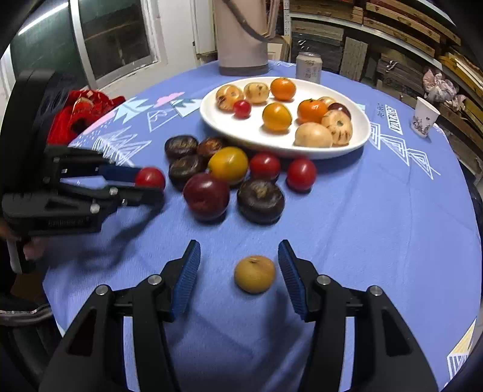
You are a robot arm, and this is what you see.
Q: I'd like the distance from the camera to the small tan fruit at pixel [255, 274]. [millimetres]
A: 114
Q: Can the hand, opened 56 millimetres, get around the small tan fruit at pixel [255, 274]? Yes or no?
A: Yes
